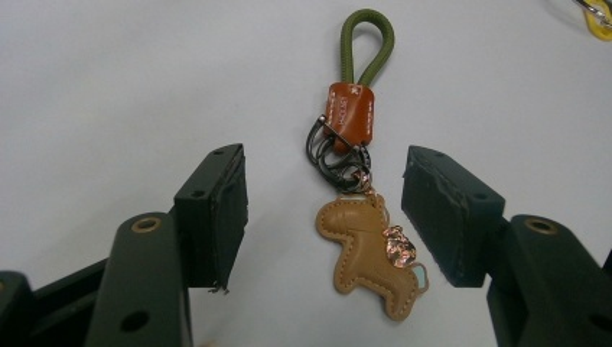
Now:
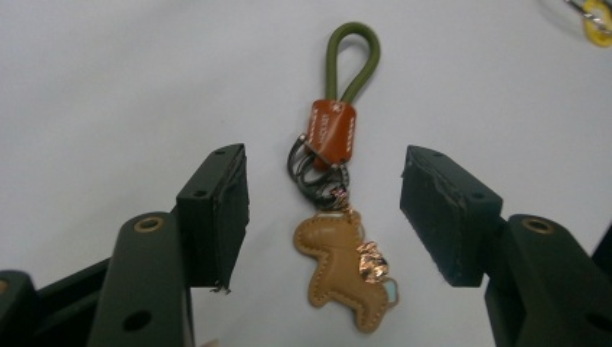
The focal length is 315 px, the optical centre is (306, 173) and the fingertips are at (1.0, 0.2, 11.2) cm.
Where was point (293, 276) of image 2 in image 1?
[316, 263]
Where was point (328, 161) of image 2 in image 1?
[349, 142]
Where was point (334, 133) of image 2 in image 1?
[353, 116]
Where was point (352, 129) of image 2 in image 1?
[371, 113]
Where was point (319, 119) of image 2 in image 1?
[337, 101]
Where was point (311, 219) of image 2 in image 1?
[333, 202]
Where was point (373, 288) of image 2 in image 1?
[401, 273]
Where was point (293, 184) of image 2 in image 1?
[313, 167]
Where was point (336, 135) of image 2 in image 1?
[355, 117]
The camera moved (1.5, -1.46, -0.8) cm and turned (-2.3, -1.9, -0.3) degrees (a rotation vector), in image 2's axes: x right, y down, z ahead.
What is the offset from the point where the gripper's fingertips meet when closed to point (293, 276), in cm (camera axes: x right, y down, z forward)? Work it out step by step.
Same point in image 1: (316, 263)
Lens distortion: small
Without the rotation = (316, 263) rotated by (2.3, 1.9, 0.3) degrees = (326, 250)
Disparity in x = 326 - 293 = 33 px
Pixels from centre = 326 - 306 = 20 px
Depth = (focal length × move right - pixels from centre × move ahead) / disparity = (315 × 1.5 - 20 × (-0.8)) / 33 = (472.5 - (-16)) / 33 = 488.5 / 33 = 14.8 cm
Right of the camera = (x - centre x) × depth / focal length = (293 - 306) × 14.8 / 315 = -0.6 cm
Down from the camera = (y - centre y) × depth / focal length = (276 - 173) × 14.8 / 315 = 4.8 cm
From the fingertips = (right, down, depth) - fingertips = (-0.6, 4.8, 14.8) - (1.0, 0.2, 11.2) = (-1.6, 4.6, 3.6) cm
Between the fingers? no
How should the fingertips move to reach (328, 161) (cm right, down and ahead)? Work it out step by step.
Same point in image 1: (349, 142)
Lens distortion: small
Without the rotation = (349, 142) rotated by (2.3, 1.9, 0.3) degrees = (360, 129)
Disparity in x = 360 - 328 = 32 px
Pixels from centre = 360 - 306 = 54 px
Depth = (focal length × move right - pixels from centre × move ahead) / disparity = (315 × 1.5 - 54 × (-0.8)) / 32 = (472.5 - (-43.2)) / 32 = 515.7 / 32 = 16.1 cm
Right of the camera = (x - centre x) × depth / focal length = (328 - 306) × 16.1 / 315 = 1.1 cm
Down from the camera = (y - centre y) × depth / focal length = (161 - 173) × 16.1 / 315 = -0.6 cm
From the fingertips = (right, down, depth) - fingertips = (1.1, -0.6, 16.1) - (1.0, 0.2, 11.2) = (0.1, -0.8, 4.9) cm
Between the fingers? no
